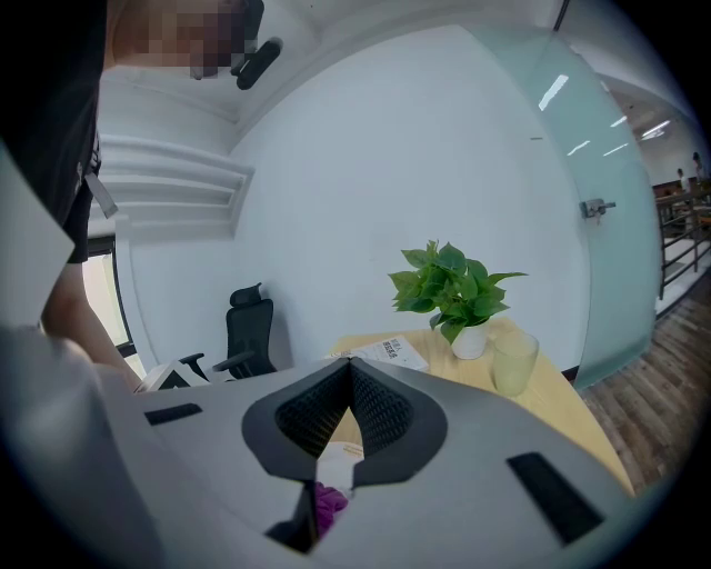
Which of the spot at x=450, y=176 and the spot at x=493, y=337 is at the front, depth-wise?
The spot at x=493, y=337
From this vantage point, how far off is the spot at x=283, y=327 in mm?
About 1297 millimetres
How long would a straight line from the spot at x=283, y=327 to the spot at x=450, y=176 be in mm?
About 1502 millimetres
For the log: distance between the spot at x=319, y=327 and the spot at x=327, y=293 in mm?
About 264 millimetres
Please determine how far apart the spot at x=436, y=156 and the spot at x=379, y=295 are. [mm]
About 763 millimetres
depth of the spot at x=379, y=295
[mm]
About 899 millimetres
